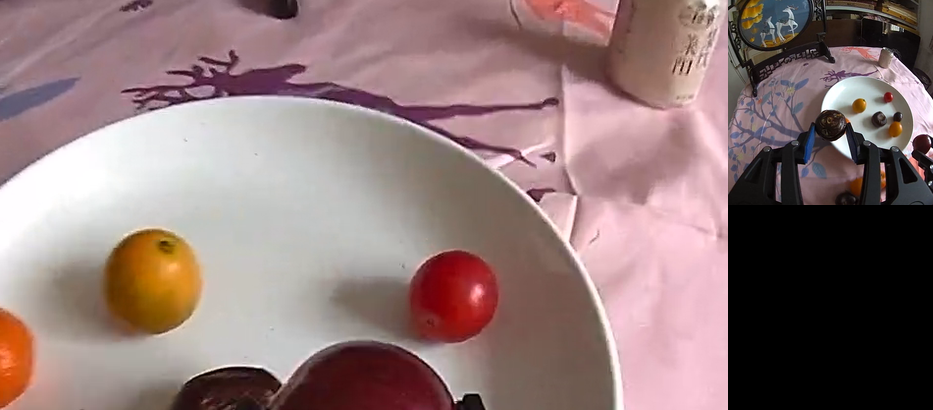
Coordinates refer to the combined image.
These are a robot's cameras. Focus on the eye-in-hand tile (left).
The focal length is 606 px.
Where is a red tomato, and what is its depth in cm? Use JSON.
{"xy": [451, 296], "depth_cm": 19.7}
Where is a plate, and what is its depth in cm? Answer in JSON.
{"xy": [273, 168], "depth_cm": 26.0}
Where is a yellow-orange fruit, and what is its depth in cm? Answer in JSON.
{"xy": [154, 281], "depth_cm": 19.3}
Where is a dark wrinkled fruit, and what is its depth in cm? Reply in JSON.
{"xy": [209, 405], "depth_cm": 17.2}
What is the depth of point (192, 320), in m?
0.22
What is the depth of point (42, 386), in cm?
19.7
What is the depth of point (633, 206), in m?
0.25
